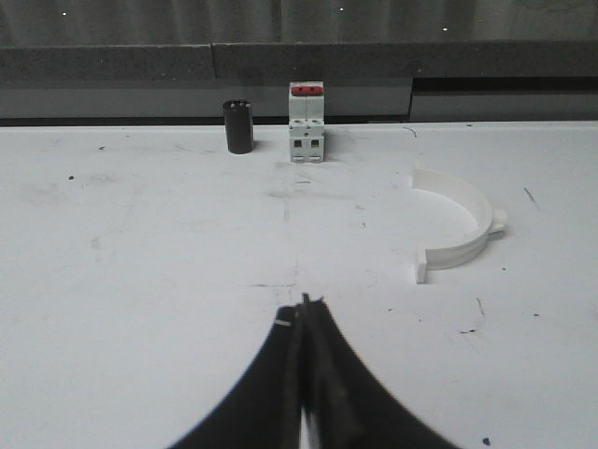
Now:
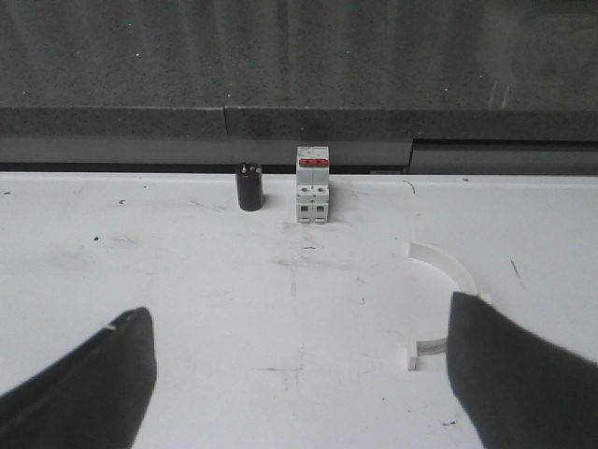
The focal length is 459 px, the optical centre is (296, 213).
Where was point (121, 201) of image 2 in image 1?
[101, 148]
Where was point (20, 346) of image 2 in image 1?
out of view
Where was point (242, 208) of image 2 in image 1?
[231, 151]
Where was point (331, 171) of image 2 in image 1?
[326, 120]
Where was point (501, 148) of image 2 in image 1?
[505, 90]
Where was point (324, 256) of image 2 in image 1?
[320, 189]
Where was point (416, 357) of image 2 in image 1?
[425, 265]
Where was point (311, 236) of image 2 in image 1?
[306, 173]
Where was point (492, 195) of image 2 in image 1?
[499, 137]
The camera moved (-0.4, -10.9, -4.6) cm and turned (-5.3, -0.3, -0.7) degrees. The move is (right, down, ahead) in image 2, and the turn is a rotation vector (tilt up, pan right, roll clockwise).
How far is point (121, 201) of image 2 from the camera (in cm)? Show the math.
Match in image 1: (101, 148)
Lens distortion: small
Without the rotation = (101, 148) rotated by (5.3, 0.3, 0.7) degrees = (101, 102)
Disparity in y = 102 - 201 = -99 px
Pixels from centre = 102 - 213 = -111 px
Depth = (focal length · move down - pixels from centre · move ahead) / disparity = (459 · (-10.9) - (-111) · (-4.6)) / (-99) = (-5003.1 - 510.6) / (-99) = -5513.7 / (-99) = 55.7 cm
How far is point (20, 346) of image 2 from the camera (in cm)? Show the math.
Match in image 1: out of view, so can't triangulate
Depth ≈ 40.5 cm
